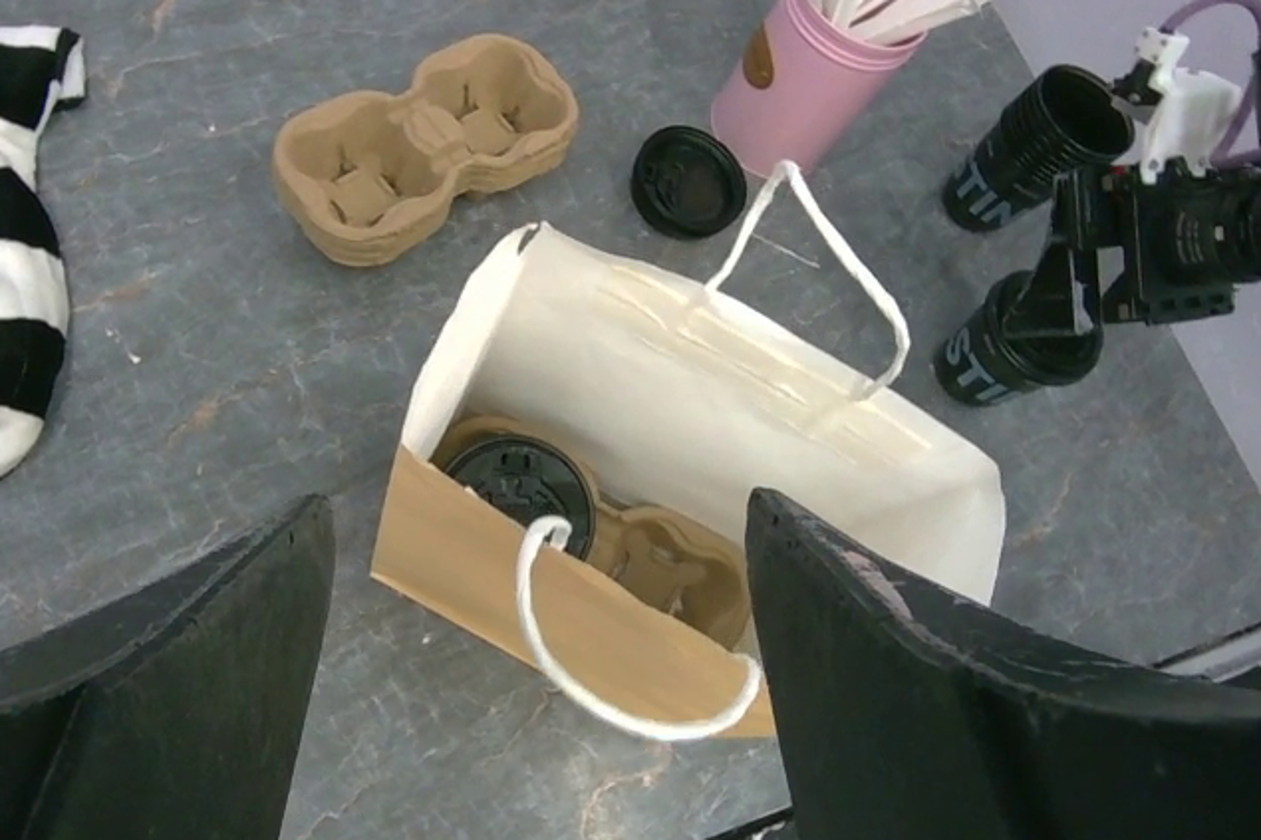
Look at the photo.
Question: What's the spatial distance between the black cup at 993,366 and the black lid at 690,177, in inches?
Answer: Approx. 10.6 in.

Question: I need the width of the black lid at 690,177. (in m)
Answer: Approx. 0.092 m.

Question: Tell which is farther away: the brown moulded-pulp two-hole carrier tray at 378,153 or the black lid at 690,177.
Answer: The black lid.

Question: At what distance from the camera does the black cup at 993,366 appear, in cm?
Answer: Approx. 62.2 cm.

